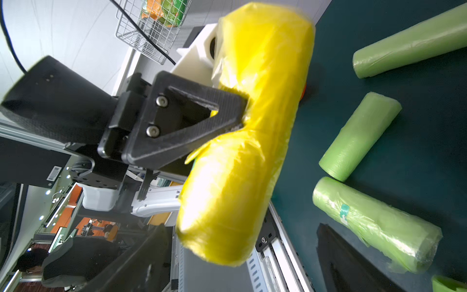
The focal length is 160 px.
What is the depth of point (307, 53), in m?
0.08
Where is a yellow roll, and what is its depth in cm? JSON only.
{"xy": [265, 39], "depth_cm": 8.1}
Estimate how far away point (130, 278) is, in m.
0.07
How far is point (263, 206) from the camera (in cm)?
8.2
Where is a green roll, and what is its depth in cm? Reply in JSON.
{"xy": [394, 48], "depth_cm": 27.1}
